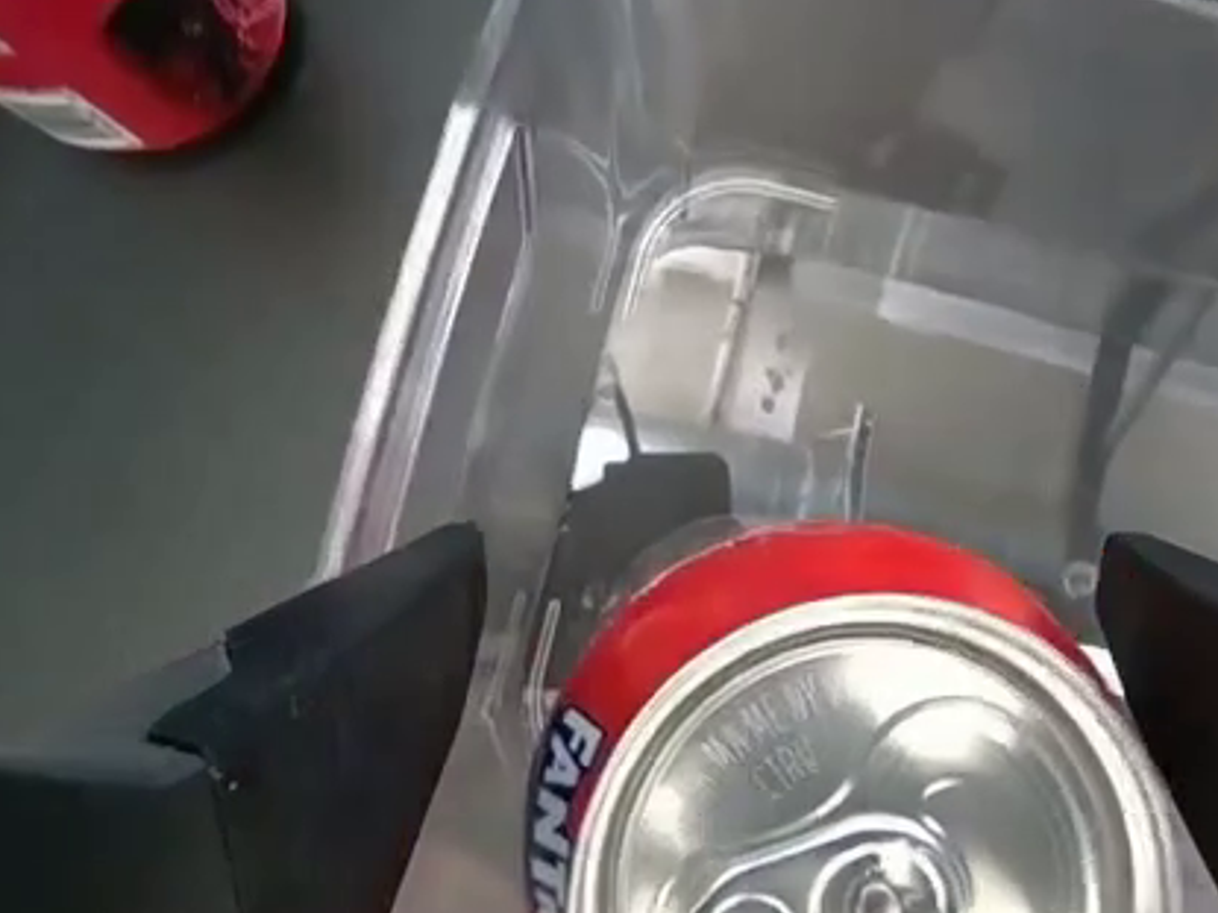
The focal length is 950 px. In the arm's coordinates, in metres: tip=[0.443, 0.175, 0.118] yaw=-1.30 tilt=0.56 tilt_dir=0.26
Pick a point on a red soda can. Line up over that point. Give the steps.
Red soda can: at (849, 758)
Going straight down, the gripper lands at: (798, 575)
Error right in the picture: about 0.001 m
Error up in the picture: about -0.016 m
Picture right, in the arm's axes = (cos(yaw), sin(yaw)) = (cos(-1.30), sin(-1.30)) = (0.267, -0.964)
Picture up, in the arm's axes = (-sin(yaw), cos(yaw)) = (0.964, 0.267)
Move = error right * picture right + error up * picture up = 0.001 * (0.267, -0.964) + (-0.016) * (0.964, 0.267) = (-0.015, -0.005) m
New position = tip + move = (0.443, 0.175) + (-0.015, -0.005) = (0.428, 0.170) m
Distance to move = sqrt((-0.015)^2 + (-0.005)^2) = 0.016 m
Lined up to begin with (within 0.02 m)? 0.016 < 0.02, so yes
